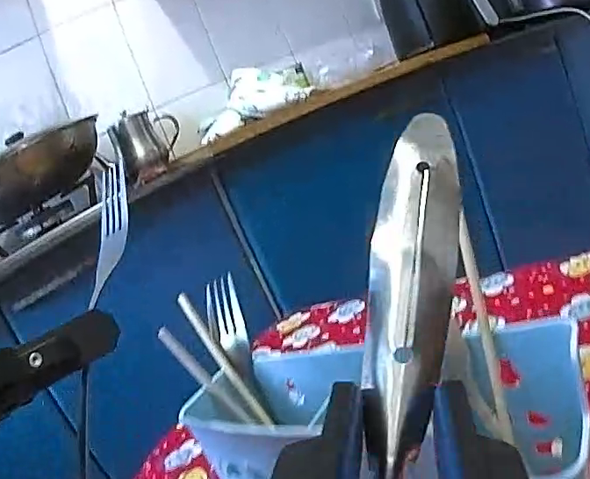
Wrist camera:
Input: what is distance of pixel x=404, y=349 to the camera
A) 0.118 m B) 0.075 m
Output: A)
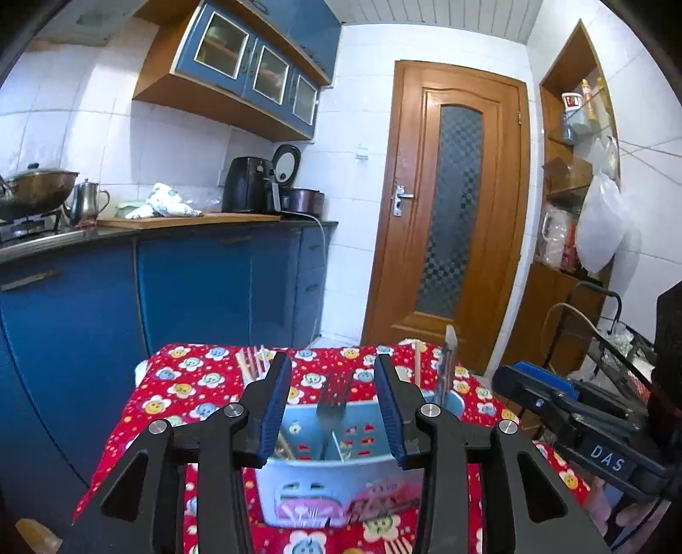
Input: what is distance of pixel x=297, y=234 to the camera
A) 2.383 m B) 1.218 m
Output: B)
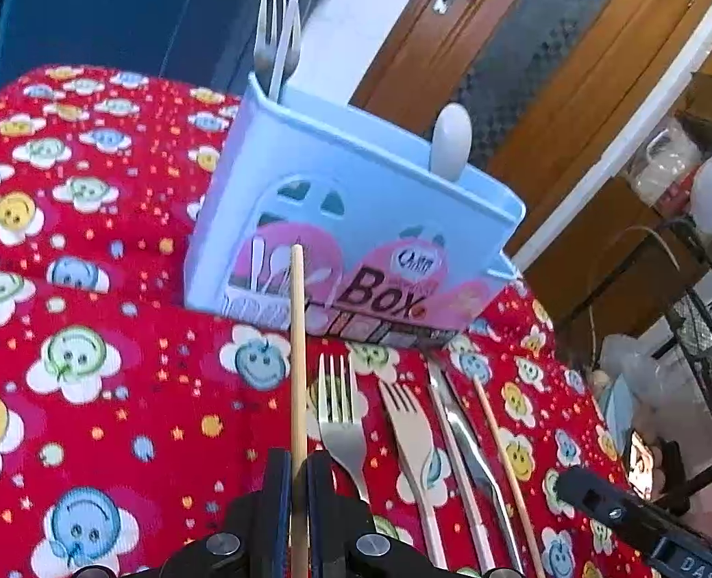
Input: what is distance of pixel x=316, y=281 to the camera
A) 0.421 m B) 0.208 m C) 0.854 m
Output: B)
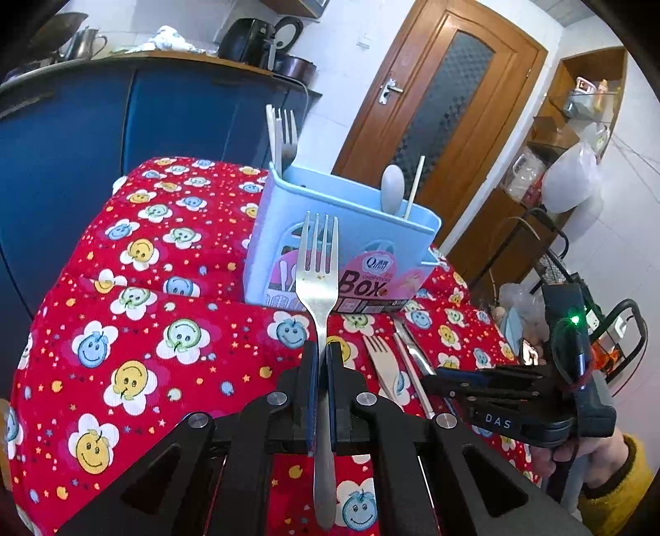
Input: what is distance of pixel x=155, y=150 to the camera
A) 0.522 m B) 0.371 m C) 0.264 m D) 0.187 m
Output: A)
